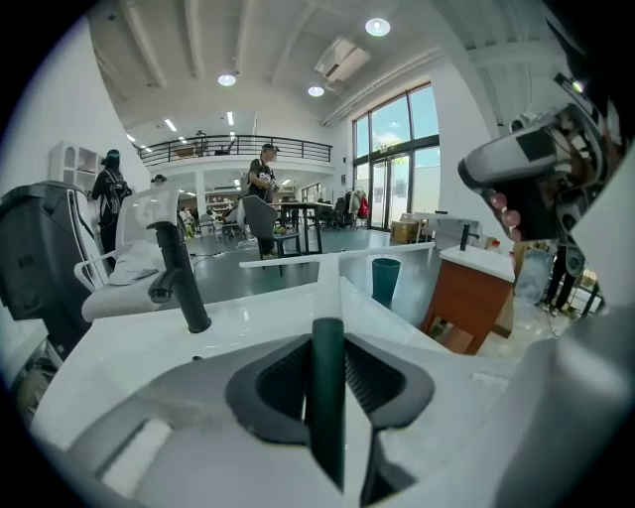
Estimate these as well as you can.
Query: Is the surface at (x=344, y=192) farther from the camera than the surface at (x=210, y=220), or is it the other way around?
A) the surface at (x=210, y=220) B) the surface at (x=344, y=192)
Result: B
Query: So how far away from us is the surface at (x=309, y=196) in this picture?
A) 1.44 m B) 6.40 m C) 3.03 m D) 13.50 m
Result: B
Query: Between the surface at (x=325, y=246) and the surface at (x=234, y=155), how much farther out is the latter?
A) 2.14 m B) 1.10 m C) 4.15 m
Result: B
